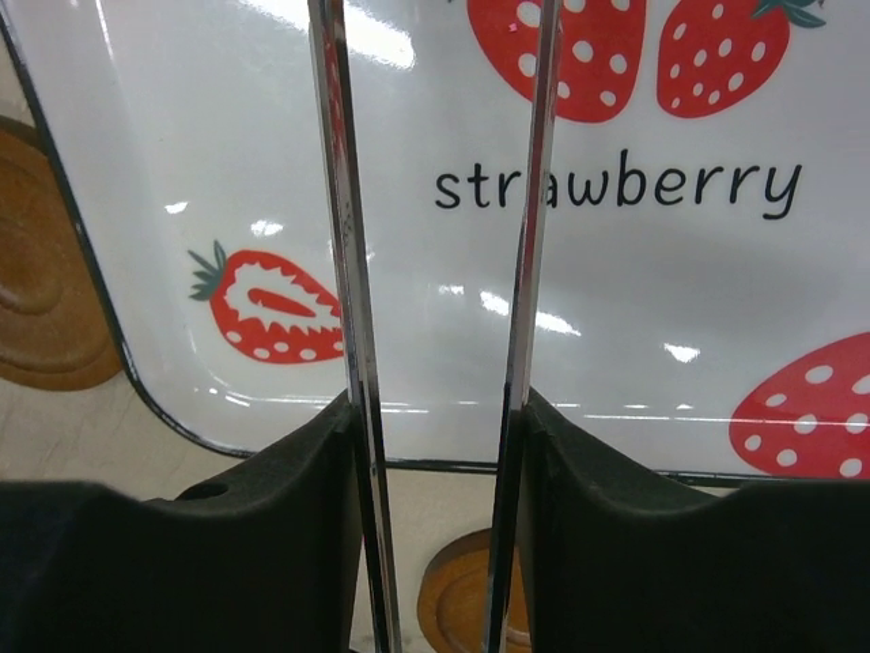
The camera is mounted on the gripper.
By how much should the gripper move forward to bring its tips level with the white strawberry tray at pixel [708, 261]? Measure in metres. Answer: roughly 0.042 metres
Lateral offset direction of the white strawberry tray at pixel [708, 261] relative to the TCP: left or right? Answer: right
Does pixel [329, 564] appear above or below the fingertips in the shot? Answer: below
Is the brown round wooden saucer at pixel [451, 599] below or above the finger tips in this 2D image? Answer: below
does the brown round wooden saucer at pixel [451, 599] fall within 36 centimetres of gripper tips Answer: yes
